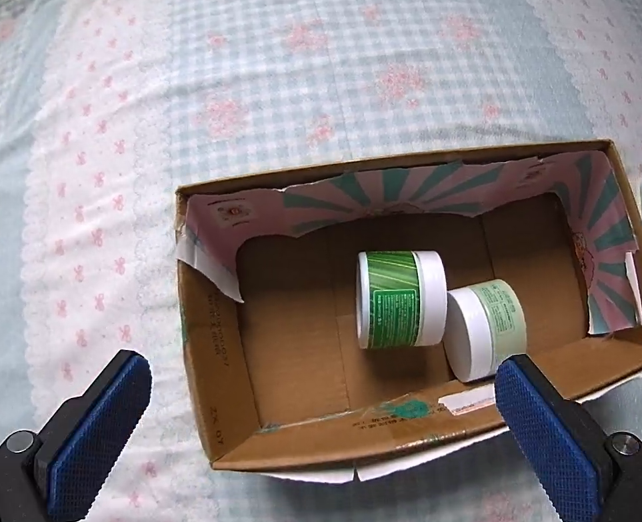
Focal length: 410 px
| depth of the point at (492, 211) | 32.7 cm |
| closer: the point at (113, 87) or the point at (422, 497) | The point at (422, 497) |
| camera range to the point at (73, 217) | 34.3 cm |
